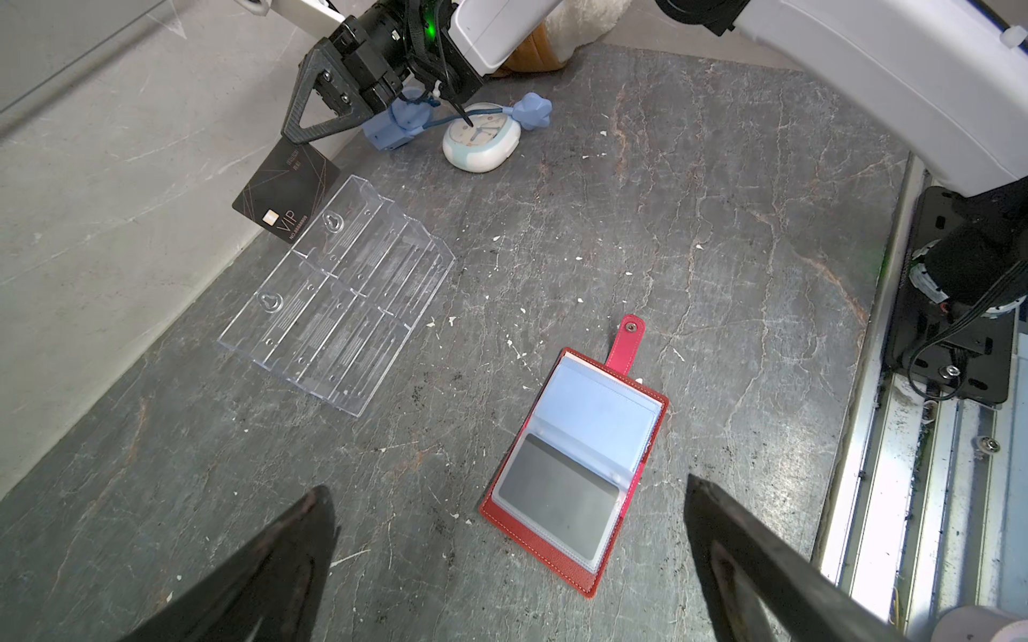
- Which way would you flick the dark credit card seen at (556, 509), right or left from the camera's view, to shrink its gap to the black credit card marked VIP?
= left
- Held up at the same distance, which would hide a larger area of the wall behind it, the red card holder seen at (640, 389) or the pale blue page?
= the red card holder
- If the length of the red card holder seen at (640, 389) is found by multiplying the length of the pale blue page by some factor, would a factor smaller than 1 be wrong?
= yes
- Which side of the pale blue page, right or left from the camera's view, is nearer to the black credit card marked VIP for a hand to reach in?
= left
